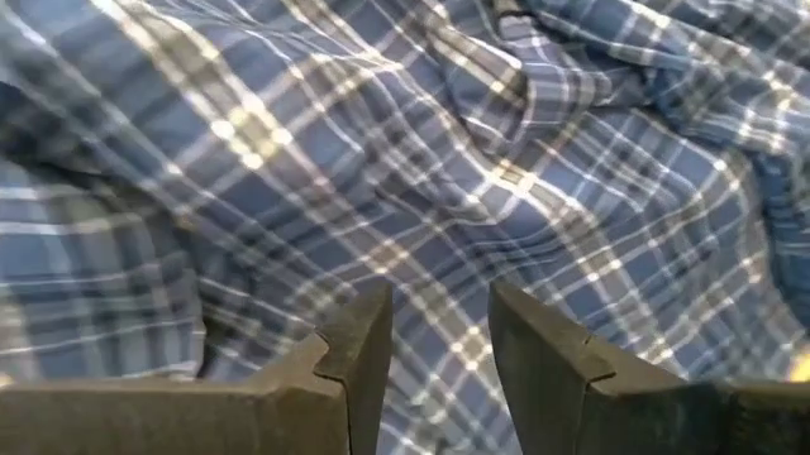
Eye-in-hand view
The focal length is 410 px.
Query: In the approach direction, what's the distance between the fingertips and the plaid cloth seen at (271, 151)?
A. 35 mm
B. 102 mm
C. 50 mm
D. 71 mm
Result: B
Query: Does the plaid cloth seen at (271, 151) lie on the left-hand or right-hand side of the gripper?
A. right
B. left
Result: B
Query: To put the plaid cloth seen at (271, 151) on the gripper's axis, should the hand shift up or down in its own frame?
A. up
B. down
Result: A
